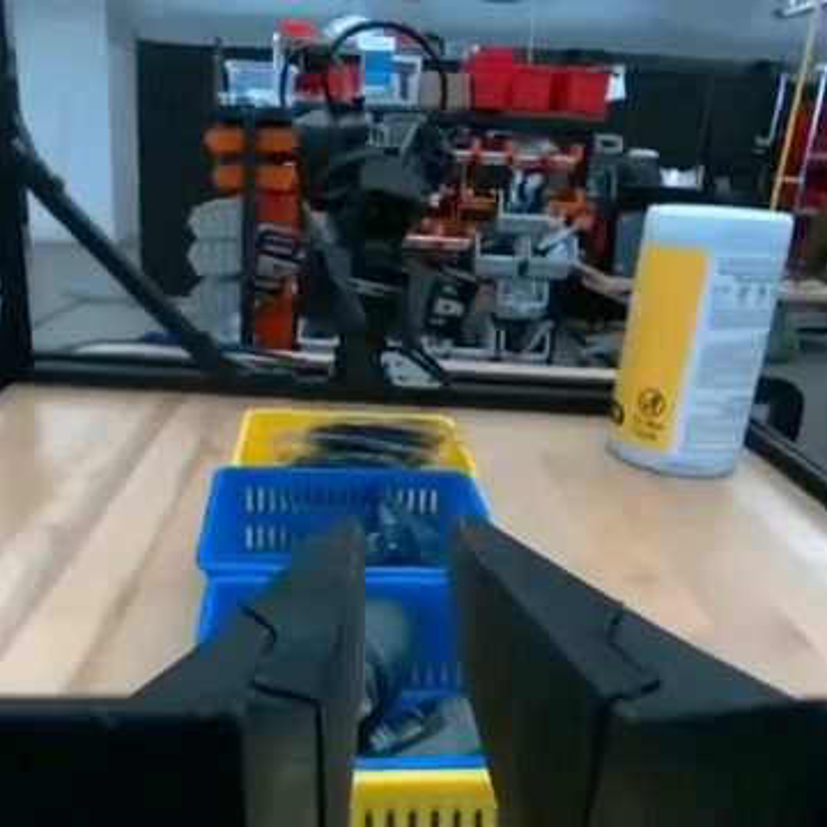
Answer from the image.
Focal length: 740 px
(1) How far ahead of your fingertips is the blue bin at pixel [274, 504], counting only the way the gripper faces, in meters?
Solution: 0.31 m.
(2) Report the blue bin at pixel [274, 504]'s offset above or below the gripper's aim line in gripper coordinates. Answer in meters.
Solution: Down: 0.15 m.
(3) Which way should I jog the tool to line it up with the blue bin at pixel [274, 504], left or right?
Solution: Left.
